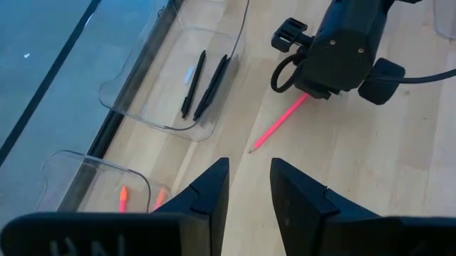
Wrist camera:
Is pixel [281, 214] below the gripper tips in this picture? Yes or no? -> Yes.
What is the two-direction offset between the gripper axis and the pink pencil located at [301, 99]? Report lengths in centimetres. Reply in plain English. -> Aligning the claw with the pink pencil located at [301, 99] in the end effector's frame takes 11.7 cm to the right and 3.4 cm down.
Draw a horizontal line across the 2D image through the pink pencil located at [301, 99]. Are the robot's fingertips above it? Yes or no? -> No.
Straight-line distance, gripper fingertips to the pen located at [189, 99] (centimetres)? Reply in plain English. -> From the fingertips, the distance to the pen located at [189, 99] comes to 34.7 cm.
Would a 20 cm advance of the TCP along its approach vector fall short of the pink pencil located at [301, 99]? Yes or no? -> yes
